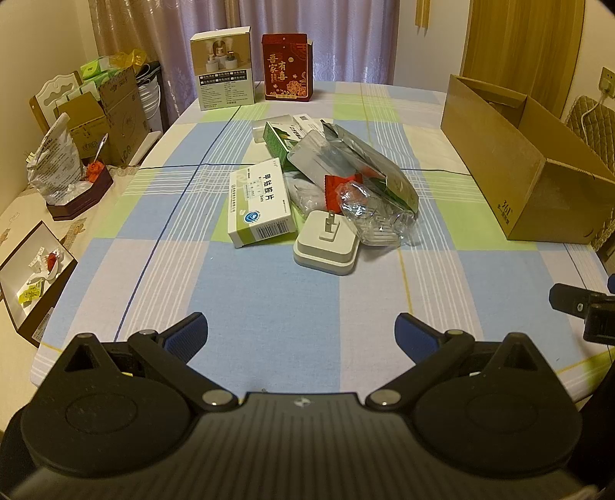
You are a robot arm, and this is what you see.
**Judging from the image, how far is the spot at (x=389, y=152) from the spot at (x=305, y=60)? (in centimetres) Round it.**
That's roughly 29 cm.

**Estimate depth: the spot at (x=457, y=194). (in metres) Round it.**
The camera is 0.38 m from the spot at (x=457, y=194).

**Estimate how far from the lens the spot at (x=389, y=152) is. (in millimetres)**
449 mm from the camera.

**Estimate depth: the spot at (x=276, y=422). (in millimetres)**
52 mm, roughly.

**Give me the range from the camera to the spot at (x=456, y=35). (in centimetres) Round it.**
Its depth is about 62 cm.

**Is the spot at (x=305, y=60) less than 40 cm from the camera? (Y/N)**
N

